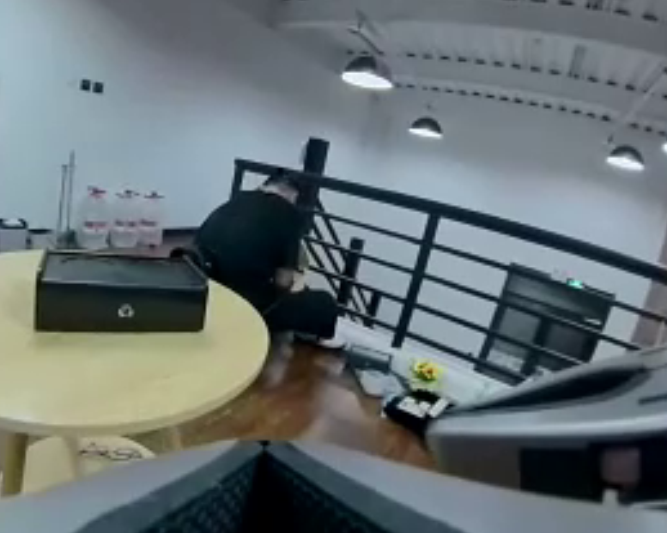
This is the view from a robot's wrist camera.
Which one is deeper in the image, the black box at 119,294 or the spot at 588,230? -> spot at 588,230
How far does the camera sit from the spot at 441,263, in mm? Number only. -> 5570
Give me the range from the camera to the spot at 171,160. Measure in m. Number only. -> 3.479
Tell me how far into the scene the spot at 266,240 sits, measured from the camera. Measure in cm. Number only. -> 159.6
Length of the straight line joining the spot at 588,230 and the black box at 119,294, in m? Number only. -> 6.364
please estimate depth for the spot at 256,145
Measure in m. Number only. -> 4.436
